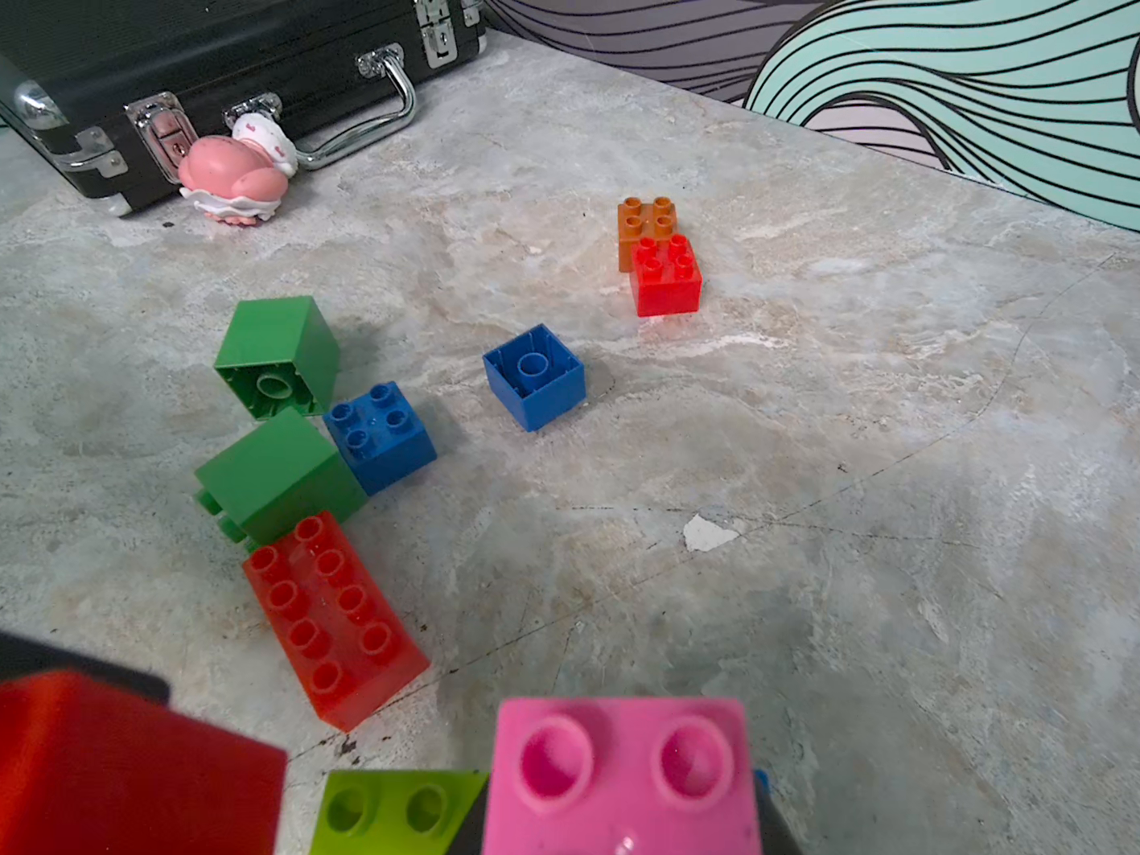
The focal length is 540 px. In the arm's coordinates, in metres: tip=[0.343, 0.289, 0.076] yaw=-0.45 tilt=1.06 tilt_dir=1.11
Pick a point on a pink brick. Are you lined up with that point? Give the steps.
Pink brick: at (616, 835)
Going straight down, the gripper lands at: (613, 786)
Error right in the image ≈ -0.001 m
Error up in the image ≈ -0.008 m
Image right, in the arm's axes = (cos(yaw), sin(yaw)) = (cos(-0.45), sin(-0.45)) = (0.900, -0.435)
Image up, in the arm's axes = (-sin(yaw), cos(yaw)) = (0.435, 0.900)
Move = error right · image right + error up · image up = -0.001 · (0.900, -0.435) + (-0.008) · (0.435, 0.900) = (-0.004, -0.007) m
New position = tip + move = (0.343, 0.289) + (-0.004, -0.007) = (0.339, 0.282) m
Length of the move = √((-0.004)² + (-0.007)²) = 0.008 m
Lined up (within 0.02 m)? 0.008 < 0.02, so yes
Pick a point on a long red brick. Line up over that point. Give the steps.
Long red brick: at (334, 618)
Going straight down, the gripper lands at: (613, 786)
Error right in the image ≈ -0.091 m
Error up in the image ≈ 0.052 m
Image right, in the arm's axes = (cos(yaw), sin(yaw)) = (cos(-0.45), sin(-0.45)) = (0.900, -0.435)
Image up, in the arm's axes = (-sin(yaw), cos(yaw)) = (0.435, 0.900)
Move = error right · image right + error up · image up = -0.091 · (0.900, -0.435) + 0.052 · (0.435, 0.900) = (-0.059, 0.086) m
New position = tip + move = (0.343, 0.289) + (-0.059, 0.086) = (0.284, 0.375) m
Length of the move = √((-0.059)² + 0.086²) = 0.104 m
Lined up already (within 0.02 m)? 0.104 ≥ 0.02, so no
